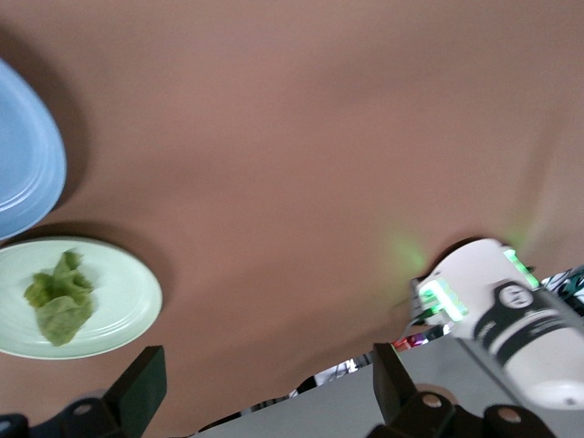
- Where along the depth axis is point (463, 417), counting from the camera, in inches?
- Maybe 4.0 inches.
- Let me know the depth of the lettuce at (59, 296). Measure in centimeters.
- About 38.6 centimeters from the camera.
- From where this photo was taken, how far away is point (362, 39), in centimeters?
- The camera is 33.4 centimeters from point (362, 39).
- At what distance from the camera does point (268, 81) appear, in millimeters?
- I'd estimate 331 millimeters.
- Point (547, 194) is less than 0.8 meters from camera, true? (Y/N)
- Y
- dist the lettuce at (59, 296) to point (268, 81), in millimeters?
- It comes to 323 millimeters.
